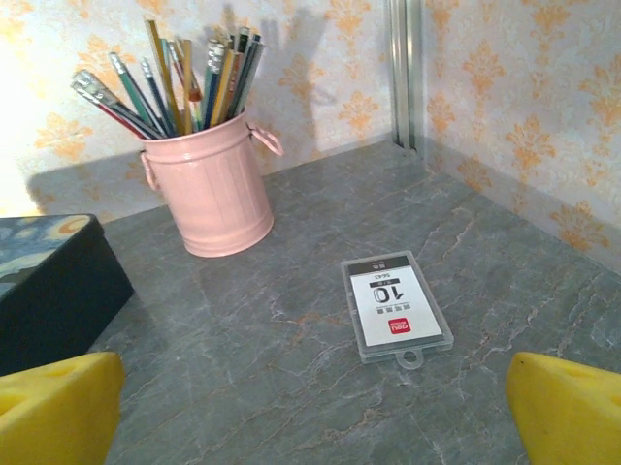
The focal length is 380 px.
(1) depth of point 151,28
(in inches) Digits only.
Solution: 11.6
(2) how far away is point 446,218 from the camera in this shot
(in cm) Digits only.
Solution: 34.0
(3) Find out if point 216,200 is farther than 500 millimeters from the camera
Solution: no
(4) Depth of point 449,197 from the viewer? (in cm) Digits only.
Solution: 37.0
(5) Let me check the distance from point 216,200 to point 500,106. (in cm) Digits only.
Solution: 30.1
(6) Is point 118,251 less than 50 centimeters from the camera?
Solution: yes
